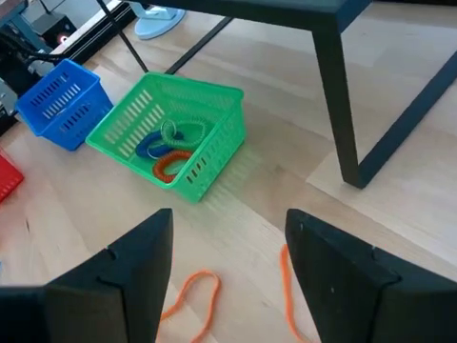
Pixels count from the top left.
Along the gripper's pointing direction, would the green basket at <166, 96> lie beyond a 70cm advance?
No
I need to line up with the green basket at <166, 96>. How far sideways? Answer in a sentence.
The sideways correction needed to align the end effector with the green basket at <166, 96> is 5.9cm to the left.
